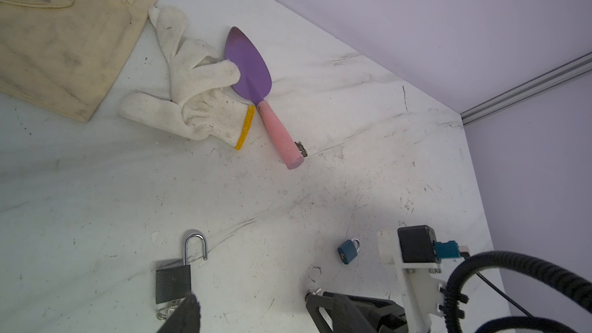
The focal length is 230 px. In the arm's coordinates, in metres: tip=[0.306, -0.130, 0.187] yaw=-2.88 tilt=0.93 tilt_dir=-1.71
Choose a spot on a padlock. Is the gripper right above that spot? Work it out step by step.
Padlock: pixel (347, 250)
Spot straight below the gripper: (191, 289)
Error right in the picture: about 0.214 m
Error up in the picture: about 0.041 m
Picture right, in the arm's axes = (cos(yaw), sin(yaw)) = (cos(-2.88), sin(-2.88)) = (-0.966, -0.259)
Picture up, in the arm's axes = (-sin(yaw), cos(yaw)) = (0.259, -0.966)
Move = error right * picture right + error up * picture up = 0.214 * (-0.966, -0.259) + 0.041 * (0.259, -0.966) = (-0.196, -0.095) m
Goal = tip + move = (0.306, -0.130) + (-0.196, -0.095) = (0.110, -0.225) m
Length of the move = sqrt((-0.196)^2 + (-0.095)^2) = 0.218 m
Lined up (within 0.02 m)? 0.218 >= 0.02, so no
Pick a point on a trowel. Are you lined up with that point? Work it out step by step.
Trowel: pixel (253, 85)
Spot straight below the gripper: (191, 289)
Error right in the picture: about 0.058 m
Error up in the picture: about 0.257 m
Picture right, in the arm's axes = (cos(yaw), sin(yaw)) = (cos(-2.88), sin(-2.88)) = (-0.966, -0.259)
Picture up, in the arm's axes = (-sin(yaw), cos(yaw)) = (0.259, -0.966)
Move = error right * picture right + error up * picture up = 0.058 * (-0.966, -0.259) + 0.257 * (0.259, -0.966) = (0.011, -0.263) m
Goal = tip + move = (0.306, -0.130) + (0.011, -0.263) = (0.317, -0.393) m
Length of the move = sqrt(0.011^2 + (-0.263)^2) = 0.263 m
Lined up (within 0.02 m)? 0.263 >= 0.02, so no
